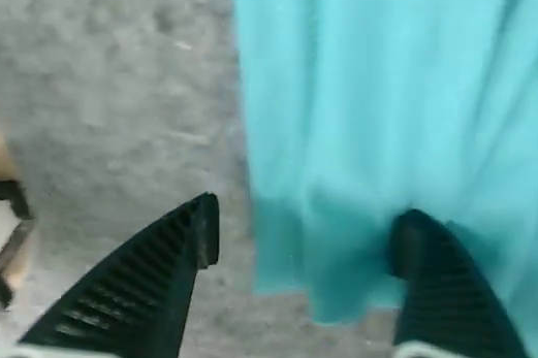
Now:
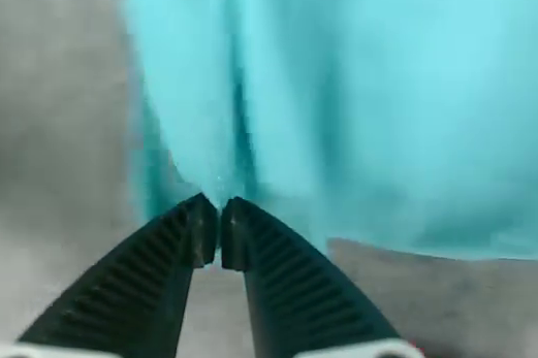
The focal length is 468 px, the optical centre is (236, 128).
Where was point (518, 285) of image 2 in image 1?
out of view
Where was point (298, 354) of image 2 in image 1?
on the gripper
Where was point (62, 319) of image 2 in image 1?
on the gripper
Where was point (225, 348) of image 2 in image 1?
out of view
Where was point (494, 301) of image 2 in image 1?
out of view
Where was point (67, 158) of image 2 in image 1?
hidden
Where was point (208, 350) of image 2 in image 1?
out of view
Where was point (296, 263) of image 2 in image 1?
on the gripper
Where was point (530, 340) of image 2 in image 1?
out of view
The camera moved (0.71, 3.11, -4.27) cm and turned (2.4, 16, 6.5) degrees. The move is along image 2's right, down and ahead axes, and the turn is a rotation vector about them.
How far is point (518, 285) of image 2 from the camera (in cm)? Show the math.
Same point in image 1: out of view, so can't triangulate
Depth by eye ~ 19.4 cm
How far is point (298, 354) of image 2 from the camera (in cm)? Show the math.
Same point in image 1: it moves with the camera, so can't triangulate
Depth by eye ~ 7.8 cm
